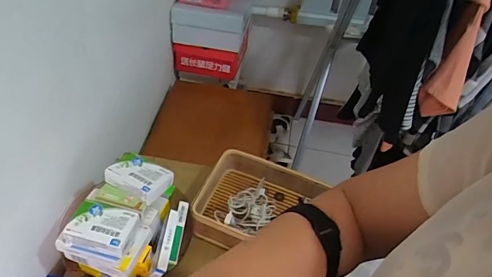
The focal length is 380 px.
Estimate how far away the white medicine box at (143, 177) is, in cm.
70.9
